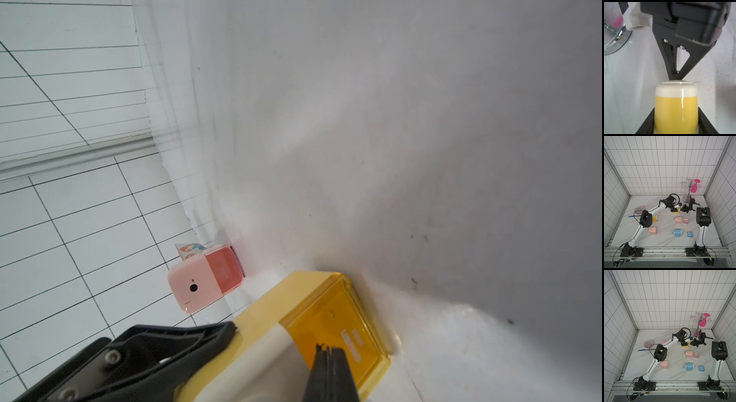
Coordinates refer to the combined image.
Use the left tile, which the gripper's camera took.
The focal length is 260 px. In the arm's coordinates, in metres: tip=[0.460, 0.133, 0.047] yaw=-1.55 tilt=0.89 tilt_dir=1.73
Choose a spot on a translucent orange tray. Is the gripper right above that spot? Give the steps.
Translucent orange tray: at (339, 325)
Spot straight below the gripper: (387, 317)
Error right in the picture ≈ -0.012 m
Error up in the picture ≈ -0.003 m
Picture right, in the arm's axes = (cos(yaw), sin(yaw)) = (cos(-1.55), sin(-1.55)) = (0.021, -1.000)
Picture up, in the arm's axes = (-sin(yaw), cos(yaw)) = (1.000, 0.021)
Move = error right × picture right + error up × picture up = -0.012 × (0.021, -1.000) + (-0.003) × (1.000, 0.021) = (-0.003, 0.012) m
Goal = tip + move = (0.460, 0.133) + (-0.003, 0.012) = (0.457, 0.145) m
Length of the move = √((-0.003)² + 0.012²) = 0.012 m
Lined up (within 0.02 m)? 0.012 < 0.02, so yes
